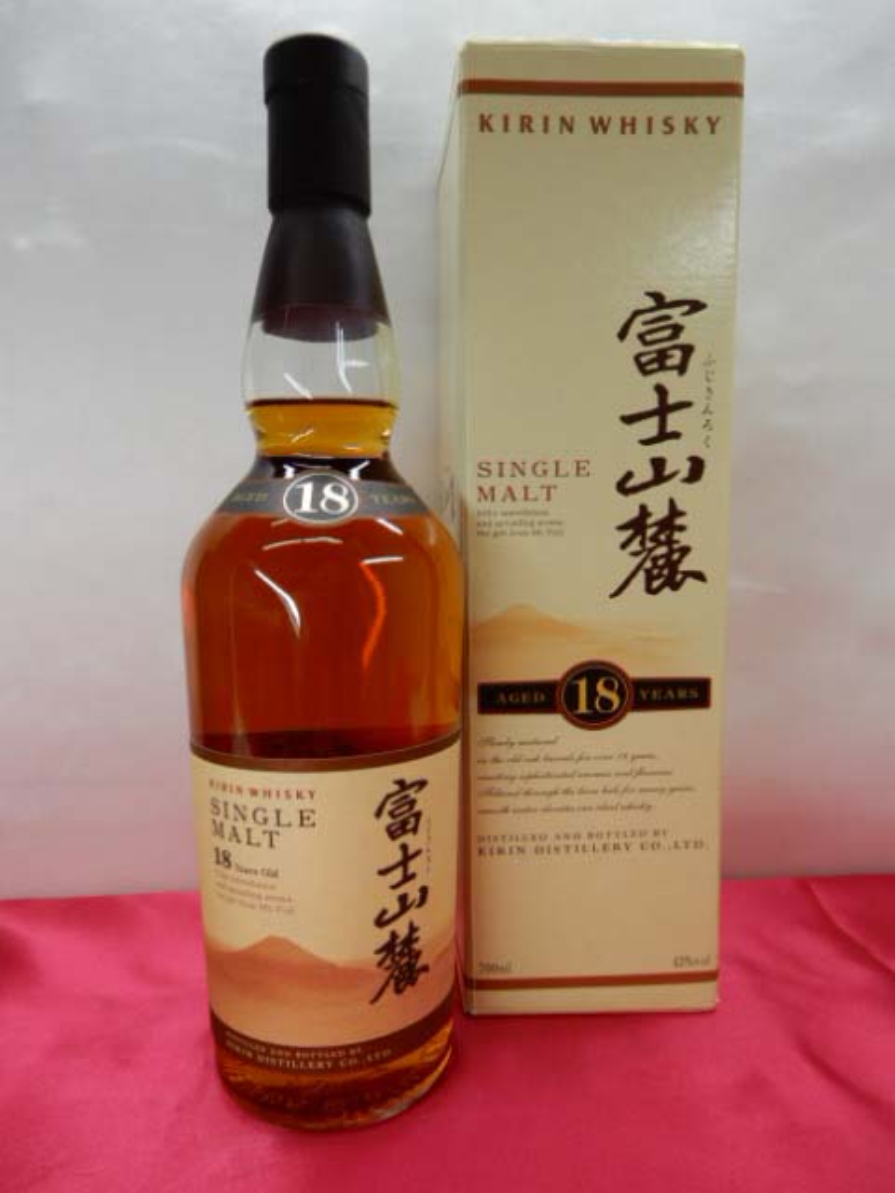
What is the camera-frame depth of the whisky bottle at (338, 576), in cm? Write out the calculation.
Edges: (324, 34), (318, 1126)
True size across the line of sight ≈ 32.3 cm
Size in the image = √((324 - 318)² + (1126 - 34)²) = 1092 px
Focal length ≈ 830 px
Depth = focal length · true size / size in the image = 830 · 32.3 / 1092 = 24.6 cm
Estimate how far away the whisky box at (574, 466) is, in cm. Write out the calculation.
Edges: (586, 42), (586, 1013)
True size across the line of sight ≈ 36.5 cm
Size in the image = 1013 - 42 = 971 px
Depth = focal length · true size / size in the image = 830 · 36.5 / 971 = 31.2 cm
